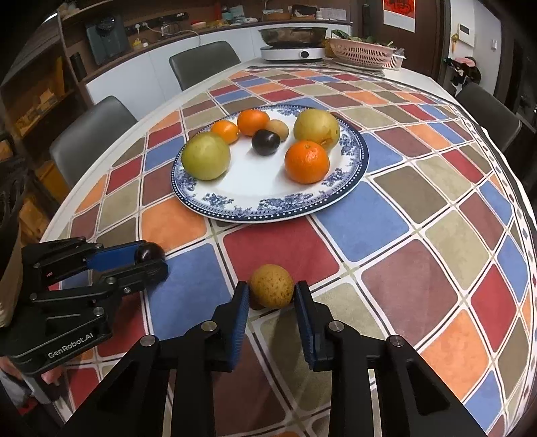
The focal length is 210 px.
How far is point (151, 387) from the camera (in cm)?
4.4
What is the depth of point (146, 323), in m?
0.127
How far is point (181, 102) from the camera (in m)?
0.405
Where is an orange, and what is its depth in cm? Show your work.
Location: (306, 160)
Opposite edges: (284, 162), (329, 162)
Size in pixels = 329 - 284 = 45 px
Physical size: about 3.8 cm
Distance = focal length * physical size / size in pixels = 210 * 3.8 / 45 = 17.7 cm
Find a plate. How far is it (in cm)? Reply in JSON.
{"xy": [254, 192], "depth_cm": 18.2}
